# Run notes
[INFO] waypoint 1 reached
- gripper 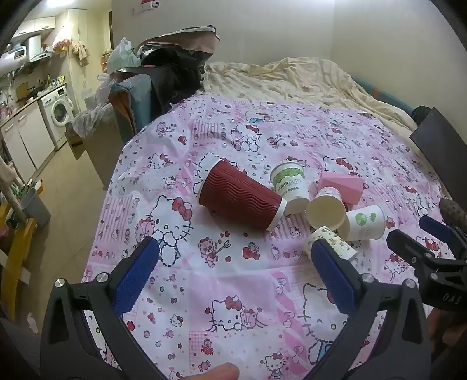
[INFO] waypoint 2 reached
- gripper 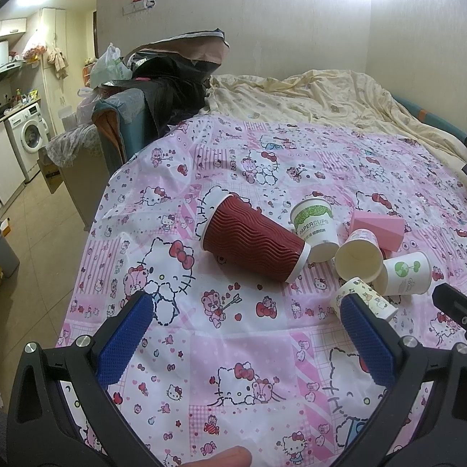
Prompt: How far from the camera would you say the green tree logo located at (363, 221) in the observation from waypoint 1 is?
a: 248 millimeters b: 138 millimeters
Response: a

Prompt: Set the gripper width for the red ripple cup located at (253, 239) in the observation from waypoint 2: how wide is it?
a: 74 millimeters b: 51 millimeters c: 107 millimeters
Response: a

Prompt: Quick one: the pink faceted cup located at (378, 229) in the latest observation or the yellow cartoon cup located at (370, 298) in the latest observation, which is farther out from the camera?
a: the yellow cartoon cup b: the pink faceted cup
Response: b

